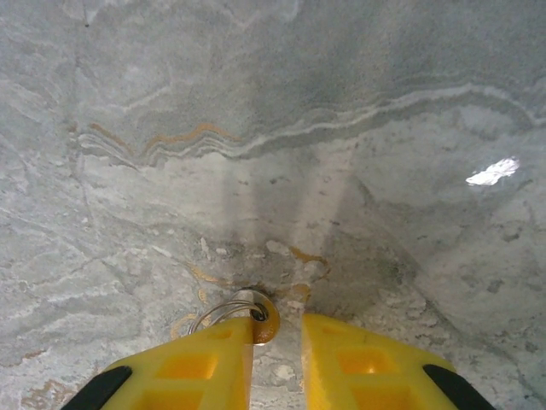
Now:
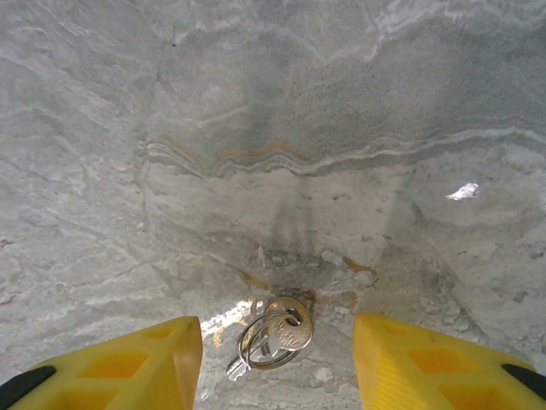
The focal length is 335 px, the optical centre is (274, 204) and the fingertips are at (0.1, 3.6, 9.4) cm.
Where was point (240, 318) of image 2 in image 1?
[193, 314]
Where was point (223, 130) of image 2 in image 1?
[148, 114]
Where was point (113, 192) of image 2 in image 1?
[54, 188]
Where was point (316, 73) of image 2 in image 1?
[234, 40]
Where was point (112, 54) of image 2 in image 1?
[29, 41]
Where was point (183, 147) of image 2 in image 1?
[113, 136]
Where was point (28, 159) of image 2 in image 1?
out of view
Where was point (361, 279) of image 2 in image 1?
[311, 270]
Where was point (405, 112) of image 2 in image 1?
[339, 77]
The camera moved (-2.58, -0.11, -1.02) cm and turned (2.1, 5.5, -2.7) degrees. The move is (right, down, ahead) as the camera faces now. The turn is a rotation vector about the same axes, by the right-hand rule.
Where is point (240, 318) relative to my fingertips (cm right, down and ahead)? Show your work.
Same point in image 1: (193, 314)
Lens distortion: small
Corrected for the turn = (193, 314) rotated by (-2.1, -5.5, 2.7) degrees = (151, 326)
Parallax in x = 151 - 240 = -89 px
Pixels from centre = 151 - 274 = -123 px
Depth = (focal length * move right - pixels from centre * move ahead) / parallax = (335 * (-2.58) - (-123) * (-1.02)) / (-89) = (-864.3 - 125.46) / (-89) = -989.76 / (-89) = 11.1 cm
Right of the camera = (x - centre x) * depth / focal length = (240 - 274) * 11.1 / 335 = -1.1 cm
Down from the camera = (y - centre y) * depth / focal length = (318 - 204) * 11.1 / 335 = 3.8 cm
From the fingertips = (right, down, depth) - fingertips = (-1.1, 3.8, 11.1) - (0.1, 3.6, 9.4) = (-1.2, 0.2, 1.7) cm
If I closed now, would that point be between the fingertips? maybe
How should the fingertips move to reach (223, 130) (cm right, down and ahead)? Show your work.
Same point in image 1: (148, 114)
Lens distortion: small
Corrected for the turn = (148, 114) rotated by (-2.1, -5.5, 2.7) degrees = (116, 117)
Parallax in x = 116 - 223 = -107 px
Pixels from centre = 116 - 274 = -158 px
Depth = (focal length * move right - pixels from centre * move ahead) / parallax = (335 * (-2.58) - (-158) * (-1.02)) / (-107) = (-864.3 - 161.16) / (-107) = -1025.46 / (-107) = 9.6 cm
Right of the camera = (x - centre x) * depth / focal length = (223 - 274) * 9.6 / 335 = -1.5 cm
Down from the camera = (y - centre y) * depth / focal length = (130 - 204) * 9.6 / 335 = -2.1 cm
From the fingertips = (right, down, depth) - fingertips = (-1.5, -2.1, 9.6) - (0.1, 3.6, 9.4) = (-1.6, -5.7, 0.2) cm
If I closed now, would that point be between the fingertips? no
